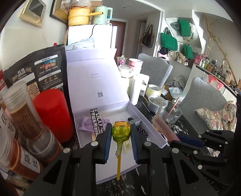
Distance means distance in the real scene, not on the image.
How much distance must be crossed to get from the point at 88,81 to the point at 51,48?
19.1cm

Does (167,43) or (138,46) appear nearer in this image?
(167,43)

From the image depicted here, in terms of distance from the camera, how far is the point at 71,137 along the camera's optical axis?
0.27m

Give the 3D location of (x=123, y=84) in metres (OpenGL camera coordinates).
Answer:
(0.015, 0.074, -0.385)

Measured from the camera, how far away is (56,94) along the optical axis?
201mm

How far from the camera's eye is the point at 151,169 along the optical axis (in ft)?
0.16

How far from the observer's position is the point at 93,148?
0.234ft

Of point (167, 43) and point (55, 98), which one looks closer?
point (55, 98)

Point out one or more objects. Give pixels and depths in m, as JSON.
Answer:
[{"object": "lollipop", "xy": [120, 130], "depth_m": 0.103}]

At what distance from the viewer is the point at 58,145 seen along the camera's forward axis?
0.17 m

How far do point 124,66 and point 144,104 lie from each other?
213mm

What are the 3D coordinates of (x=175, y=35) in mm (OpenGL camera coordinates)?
(1309, 1576, -1480)

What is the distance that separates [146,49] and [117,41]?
1.83 meters

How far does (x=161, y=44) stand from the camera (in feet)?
4.88

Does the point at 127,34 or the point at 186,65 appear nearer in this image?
the point at 186,65

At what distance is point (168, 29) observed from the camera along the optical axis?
1.34 meters

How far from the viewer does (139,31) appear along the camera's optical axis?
236.1 cm

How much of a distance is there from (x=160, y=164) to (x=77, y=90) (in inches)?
12.78
